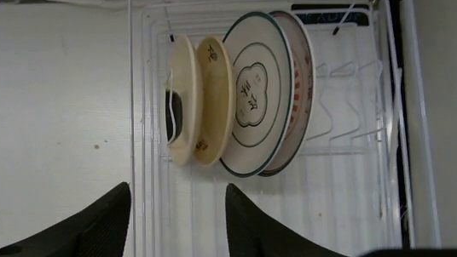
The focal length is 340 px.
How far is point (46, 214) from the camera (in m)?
0.466
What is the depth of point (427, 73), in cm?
43.0
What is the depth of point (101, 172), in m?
0.468
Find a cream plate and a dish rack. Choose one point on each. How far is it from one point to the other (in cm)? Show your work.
Cream plate: at (183, 88), depth: about 35.9 cm
Dish rack: at (342, 194), depth: about 44.5 cm
Gap in the image plane: about 24.5 cm
Depth gap = 44.5 - 35.9 = 8.6 cm
Total distance = sqrt(gap in the image plane^2 + depth gap^2) = sqrt(24.5^2 + 8.6^2) = 26.0 cm
